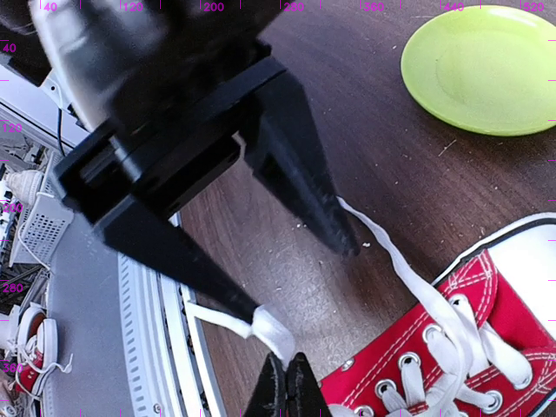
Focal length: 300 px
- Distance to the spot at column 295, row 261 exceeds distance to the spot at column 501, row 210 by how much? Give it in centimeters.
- 7.0 cm
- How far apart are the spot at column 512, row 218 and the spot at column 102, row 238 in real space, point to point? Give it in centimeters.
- 20.2 cm
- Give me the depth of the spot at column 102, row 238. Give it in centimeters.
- 8.2 cm
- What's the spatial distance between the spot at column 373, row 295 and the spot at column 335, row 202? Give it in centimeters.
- 8.6 cm
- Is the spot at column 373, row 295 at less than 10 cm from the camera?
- nope
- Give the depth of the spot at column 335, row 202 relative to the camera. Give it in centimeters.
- 11.6 cm
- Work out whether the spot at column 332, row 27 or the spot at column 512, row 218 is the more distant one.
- the spot at column 332, row 27
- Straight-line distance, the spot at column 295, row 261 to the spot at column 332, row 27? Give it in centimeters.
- 28.2 cm
